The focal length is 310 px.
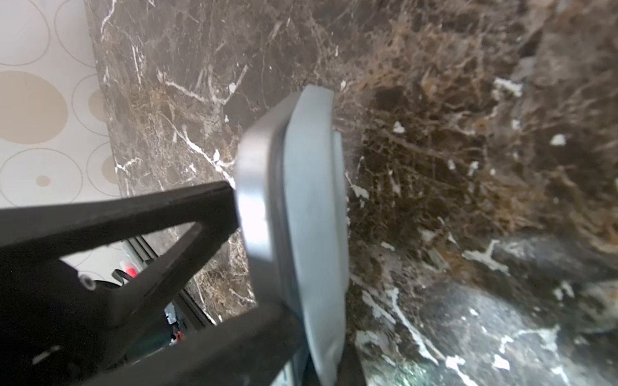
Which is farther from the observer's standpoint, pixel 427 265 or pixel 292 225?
pixel 427 265

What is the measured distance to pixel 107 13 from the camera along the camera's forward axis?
1.308 feet

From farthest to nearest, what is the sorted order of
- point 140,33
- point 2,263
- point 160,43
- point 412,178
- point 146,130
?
point 146,130
point 140,33
point 160,43
point 412,178
point 2,263

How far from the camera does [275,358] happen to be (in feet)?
0.241

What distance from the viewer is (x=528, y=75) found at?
8.1 centimetres

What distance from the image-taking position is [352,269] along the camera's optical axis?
15.3 cm

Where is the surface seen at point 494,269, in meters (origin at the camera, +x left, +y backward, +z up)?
(-0.063, -0.099, -0.024)

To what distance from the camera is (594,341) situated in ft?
0.268

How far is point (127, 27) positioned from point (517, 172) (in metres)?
0.401

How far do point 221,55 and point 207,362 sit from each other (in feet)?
0.626

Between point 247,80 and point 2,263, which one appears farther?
point 247,80

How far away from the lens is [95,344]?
0.114 m

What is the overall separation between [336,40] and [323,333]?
0.361 feet

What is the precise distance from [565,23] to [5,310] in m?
0.168

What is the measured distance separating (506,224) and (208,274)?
28.3 cm

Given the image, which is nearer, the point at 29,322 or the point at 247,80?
the point at 29,322

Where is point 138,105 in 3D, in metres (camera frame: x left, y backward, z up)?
(0.199, -0.379, 0.097)

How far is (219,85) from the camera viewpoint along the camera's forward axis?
219 millimetres

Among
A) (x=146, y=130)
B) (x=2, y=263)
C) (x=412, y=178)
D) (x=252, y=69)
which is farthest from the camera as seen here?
(x=146, y=130)

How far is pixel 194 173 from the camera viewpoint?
289mm

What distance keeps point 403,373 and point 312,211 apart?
0.117 meters

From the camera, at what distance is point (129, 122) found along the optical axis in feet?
1.402

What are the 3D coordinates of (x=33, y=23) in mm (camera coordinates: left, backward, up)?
(419, -504, 245)
